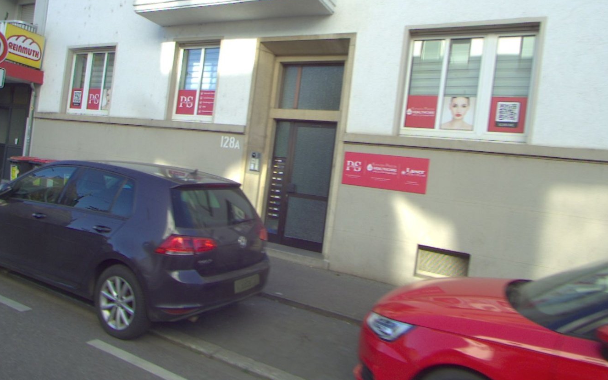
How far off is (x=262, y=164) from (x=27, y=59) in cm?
695

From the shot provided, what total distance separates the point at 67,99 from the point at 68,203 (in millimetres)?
7689

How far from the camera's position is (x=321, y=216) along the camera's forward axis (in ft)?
26.7

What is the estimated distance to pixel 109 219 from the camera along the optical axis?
392 centimetres

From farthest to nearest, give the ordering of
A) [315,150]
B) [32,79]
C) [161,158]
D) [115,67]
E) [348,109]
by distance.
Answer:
[32,79] → [115,67] → [161,158] → [315,150] → [348,109]

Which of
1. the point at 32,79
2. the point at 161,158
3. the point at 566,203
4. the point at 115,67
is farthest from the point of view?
the point at 32,79

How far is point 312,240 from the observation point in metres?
8.10

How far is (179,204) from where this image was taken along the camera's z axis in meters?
3.86

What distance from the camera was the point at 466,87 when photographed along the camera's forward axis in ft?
23.6

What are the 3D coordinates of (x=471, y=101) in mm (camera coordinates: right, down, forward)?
(2409, -1246, 6880)

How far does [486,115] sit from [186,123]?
18.1 feet

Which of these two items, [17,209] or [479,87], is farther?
[479,87]

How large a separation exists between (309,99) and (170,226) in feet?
16.8

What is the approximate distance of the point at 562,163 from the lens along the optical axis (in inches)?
244

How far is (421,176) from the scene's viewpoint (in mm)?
6887

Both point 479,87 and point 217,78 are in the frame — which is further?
point 217,78

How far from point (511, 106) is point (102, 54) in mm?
8698

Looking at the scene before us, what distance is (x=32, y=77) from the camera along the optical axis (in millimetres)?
10598

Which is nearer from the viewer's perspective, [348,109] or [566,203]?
[566,203]

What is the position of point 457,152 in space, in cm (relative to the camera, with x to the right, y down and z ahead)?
(215, -51, 667)

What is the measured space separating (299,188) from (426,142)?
97.3 inches

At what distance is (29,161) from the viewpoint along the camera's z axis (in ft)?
32.8

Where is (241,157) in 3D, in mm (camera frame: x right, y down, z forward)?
(-1162, -578, 8229)
